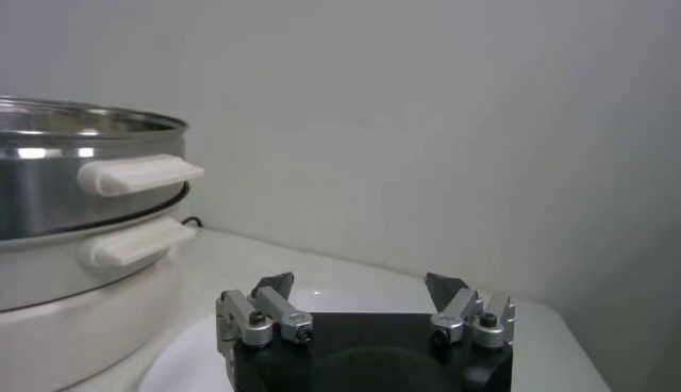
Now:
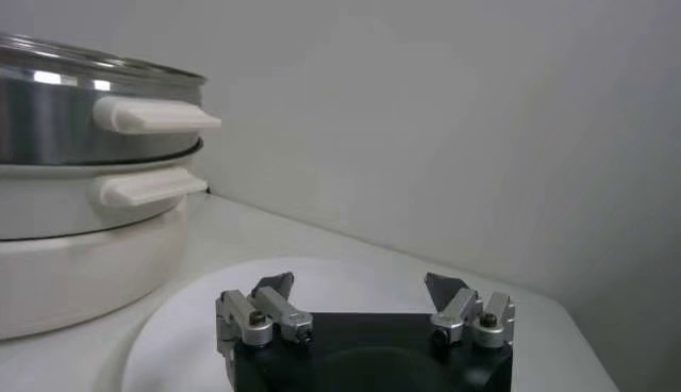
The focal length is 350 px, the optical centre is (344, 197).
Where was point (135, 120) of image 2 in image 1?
[119, 184]
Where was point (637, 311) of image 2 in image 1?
[629, 310]
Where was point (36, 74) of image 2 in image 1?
[19, 151]
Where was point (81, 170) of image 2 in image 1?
[69, 236]
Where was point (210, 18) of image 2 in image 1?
[189, 56]
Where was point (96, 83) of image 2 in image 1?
[79, 151]
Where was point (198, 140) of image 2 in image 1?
[184, 184]
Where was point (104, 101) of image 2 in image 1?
[88, 168]
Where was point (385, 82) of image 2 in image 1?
[365, 107]
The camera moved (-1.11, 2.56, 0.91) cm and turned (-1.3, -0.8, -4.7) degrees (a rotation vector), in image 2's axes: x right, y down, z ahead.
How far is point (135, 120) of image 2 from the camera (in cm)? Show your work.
In image 1: (119, 184)
Lens distortion: small
Without the rotation = (119, 184) rotated by (1.3, 0.8, 4.7) degrees = (128, 158)
Parallax in y = 158 - 120 = 38 px
Pixels from centre = 158 - 197 = -39 px
Depth = (focal length * move down - pixels from centre * move ahead) / parallax = (350 * 2.56 - (-39) * 0.91) / 38 = (896 - (-35.49)) / 38 = 931.49 / 38 = 24.5 cm
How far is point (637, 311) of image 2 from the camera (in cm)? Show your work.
In image 1: (629, 310)
Lens distortion: small
Without the rotation = (629, 310) rotated by (1.3, 0.8, 4.7) degrees = (625, 326)
Parallax in y = 326 - 311 = 15 px
Pixels from centre = 326 - 197 = 129 px
Depth = (focal length * move down - pixels from centre * move ahead) / parallax = (350 * 2.56 - 129 * 0.91) / 15 = (896 - 117.39) / 15 = 778.61 / 15 = 51.9 cm
